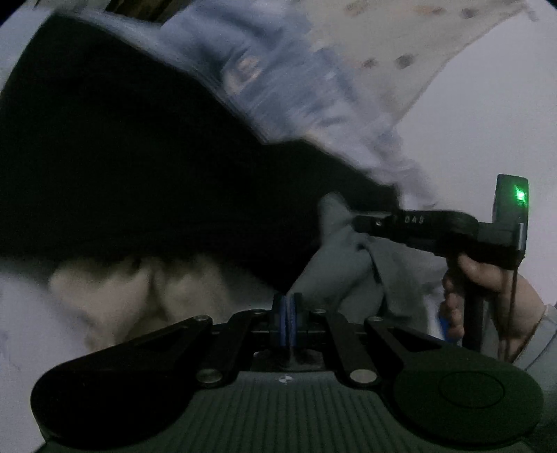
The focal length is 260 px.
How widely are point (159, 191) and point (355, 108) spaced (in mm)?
693

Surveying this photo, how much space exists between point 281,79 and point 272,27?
14.9 cm

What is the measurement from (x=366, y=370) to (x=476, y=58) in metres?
1.461

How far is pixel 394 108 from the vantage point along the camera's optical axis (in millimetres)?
999

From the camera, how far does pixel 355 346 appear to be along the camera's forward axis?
7.5 cm

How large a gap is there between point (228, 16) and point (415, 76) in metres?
0.865

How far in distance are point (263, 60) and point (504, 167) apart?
1.366 meters

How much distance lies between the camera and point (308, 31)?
1.928 feet

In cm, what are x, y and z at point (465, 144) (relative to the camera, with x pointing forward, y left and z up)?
(102.1, -89.0, 45.7)

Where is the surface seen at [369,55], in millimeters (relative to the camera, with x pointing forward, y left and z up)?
(890, -355, 782)

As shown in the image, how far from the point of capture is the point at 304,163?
1.179ft

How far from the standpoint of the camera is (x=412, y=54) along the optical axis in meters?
0.854

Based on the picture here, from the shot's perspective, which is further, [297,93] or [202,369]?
[297,93]

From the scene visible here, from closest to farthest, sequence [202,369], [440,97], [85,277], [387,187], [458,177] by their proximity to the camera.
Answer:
[202,369], [85,277], [387,187], [440,97], [458,177]

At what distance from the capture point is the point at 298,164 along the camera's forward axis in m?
0.349

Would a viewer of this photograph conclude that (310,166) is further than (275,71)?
No

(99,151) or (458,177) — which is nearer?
(99,151)

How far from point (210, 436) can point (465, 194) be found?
148.9 centimetres

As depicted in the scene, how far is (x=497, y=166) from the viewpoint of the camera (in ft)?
3.396

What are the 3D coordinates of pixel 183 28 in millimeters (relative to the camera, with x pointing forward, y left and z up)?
(449, 253, 510)

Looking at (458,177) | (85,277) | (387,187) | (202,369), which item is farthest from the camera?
(458,177)

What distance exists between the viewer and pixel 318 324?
4.02 inches

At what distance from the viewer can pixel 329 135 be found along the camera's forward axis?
20.26 inches
